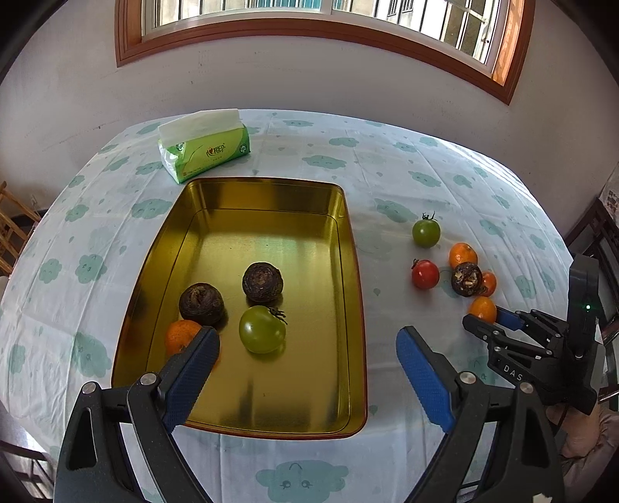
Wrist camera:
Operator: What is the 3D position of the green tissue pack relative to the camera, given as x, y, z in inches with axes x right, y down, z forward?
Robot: (-5.9, -6.4, 11.8)
